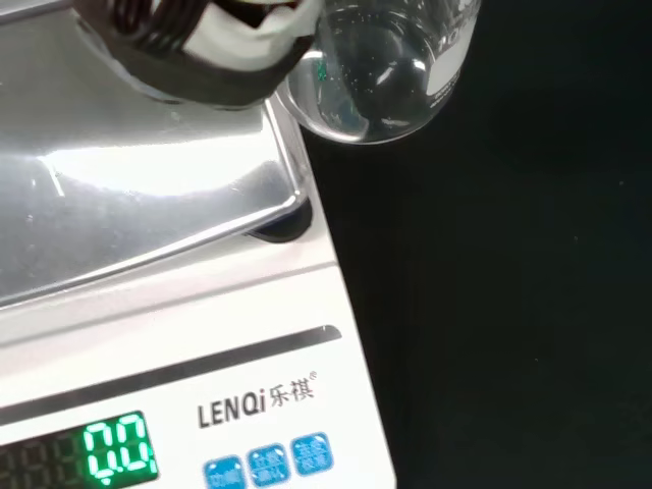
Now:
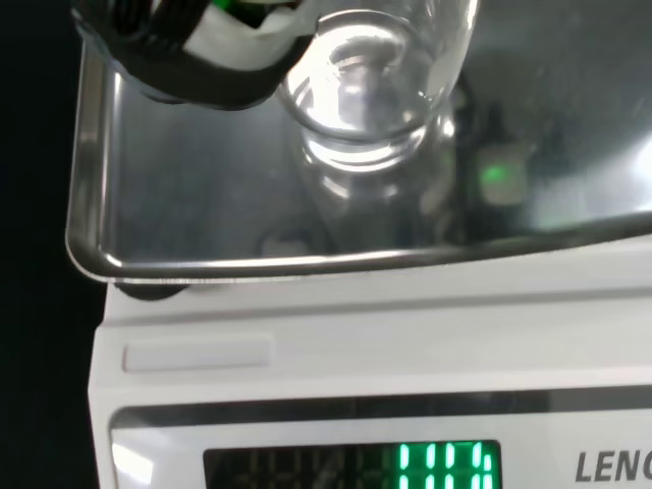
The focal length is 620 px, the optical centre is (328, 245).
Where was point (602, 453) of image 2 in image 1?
[213, 403]
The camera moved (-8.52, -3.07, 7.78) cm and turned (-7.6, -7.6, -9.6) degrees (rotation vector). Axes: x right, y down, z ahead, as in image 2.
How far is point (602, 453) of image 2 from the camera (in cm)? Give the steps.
Match in image 1: (213, 403)
Lens distortion: small
Corrected for the turn = (213, 403) rotated by (7.6, 7.6, 9.6) degrees = (281, 302)
Disparity in x = 281 - 602 = -321 px
Pixels from centre = 281 - 328 = -47 px
Depth = (focal length * move right - pixels from centre * move ahead) / disparity = (620 * (-8.52) - (-47) * 7.78) / (-321) = (-5282.4 - (-365.66)) / (-321) = -4916.74 / (-321) = 15.3 cm
